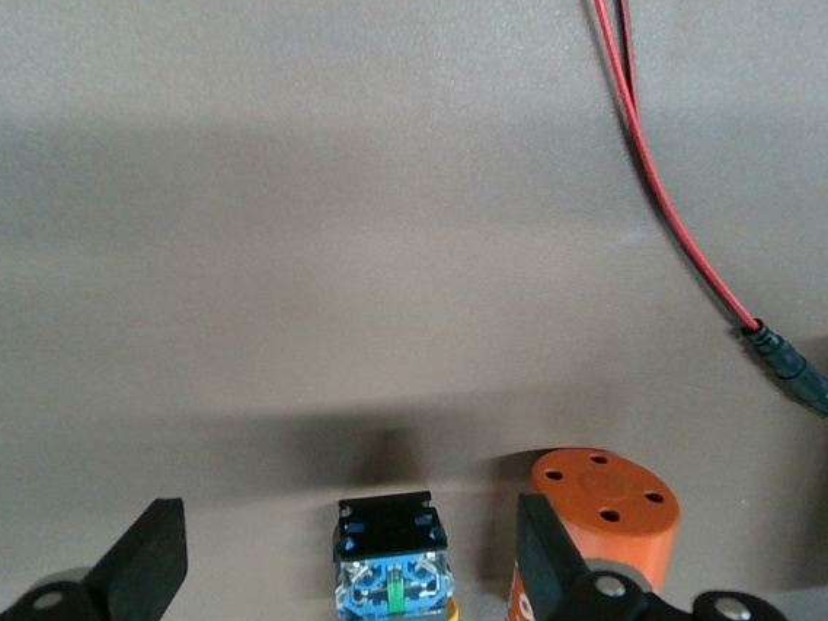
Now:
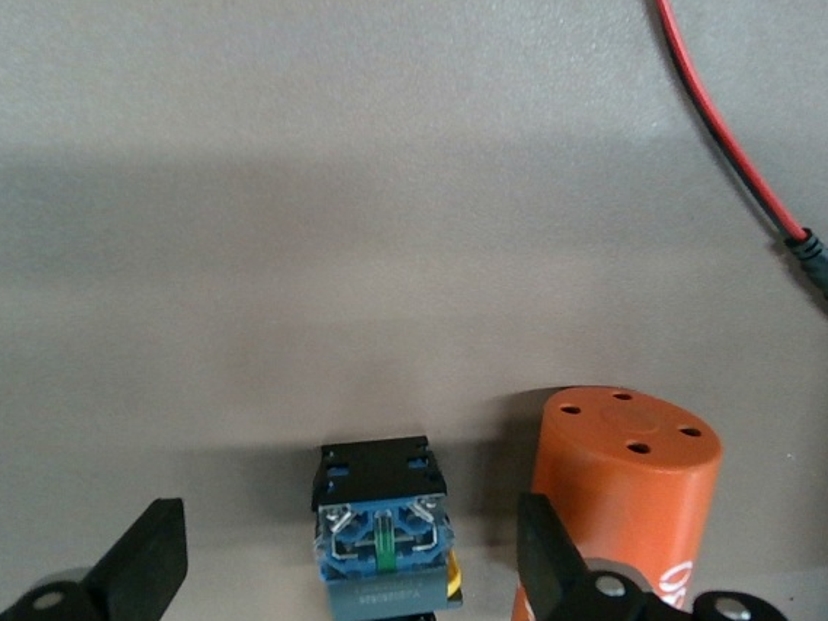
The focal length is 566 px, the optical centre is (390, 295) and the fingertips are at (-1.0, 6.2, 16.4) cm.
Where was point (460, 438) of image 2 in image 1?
[459, 494]
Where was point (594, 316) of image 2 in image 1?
[576, 390]
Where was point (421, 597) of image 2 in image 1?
out of view
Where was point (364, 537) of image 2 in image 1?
[378, 585]
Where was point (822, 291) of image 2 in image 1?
[773, 370]
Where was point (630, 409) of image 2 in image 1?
[605, 474]
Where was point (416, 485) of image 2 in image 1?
[422, 541]
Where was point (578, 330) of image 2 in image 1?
[562, 402]
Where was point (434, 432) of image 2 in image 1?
[436, 489]
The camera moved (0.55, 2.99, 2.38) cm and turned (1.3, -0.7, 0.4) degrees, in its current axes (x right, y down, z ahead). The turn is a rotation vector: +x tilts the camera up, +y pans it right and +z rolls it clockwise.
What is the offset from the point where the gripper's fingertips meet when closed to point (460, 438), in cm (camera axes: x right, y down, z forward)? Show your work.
In image 1: (459, 494)
Lens distortion: small
With the camera's turn undone = (459, 494) rotated by (-1.3, 0.7, -0.4) degrees = (468, 508)
Shift in y = 508 - 438 = 70 px
Pixels from centre = 508 - 295 = 213 px
Depth = (focal length · move down - pixels from centre · move ahead) / shift = (566 · 2.99 - 213 · 2.38) / 70 = (1692.34 - 506.94) / 70 = 1185.4 / 70 = 16.9 cm
Right of the camera = (x - centre x) · depth / focal length = (460 - 390) · 16.9 / 566 = 2.1 cm
Down from the camera = (y - centre y) · depth / focal length = (438 - 295) · 16.9 / 566 = 4.3 cm
From the fingertips = (right, down, depth) - fingertips = (2.1, 4.3, 16.9) - (-1.0, 6.2, 16.4) = (3.1, -1.9, 0.5) cm
Between the fingers? no
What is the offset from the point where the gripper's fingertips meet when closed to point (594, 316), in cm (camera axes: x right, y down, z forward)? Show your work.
In image 1: (576, 390)
Lens distortion: small
With the camera's turn undone = (576, 390) rotated by (-1.3, 0.7, -0.4) degrees = (585, 402)
Shift in y = 402 - 316 = 86 px
Pixels from centre = 402 - 295 = 107 px
Depth = (focal length · move down - pixels from centre · move ahead) / shift = (566 · 2.99 - 107 · 2.38) / 86 = (1692.34 - 254.66) / 86 = 1437.68 / 86 = 16.7 cm
Right of the camera = (x - centre x) · depth / focal length = (594 - 390) · 16.7 / 566 = 6.0 cm
Down from the camera = (y - centre y) · depth / focal length = (316 - 295) · 16.7 / 566 = 0.6 cm
From the fingertips = (right, down, depth) - fingertips = (6.0, 0.6, 16.7) - (-1.0, 6.2, 16.4) = (7.0, -5.6, 0.3) cm
Between the fingers? no
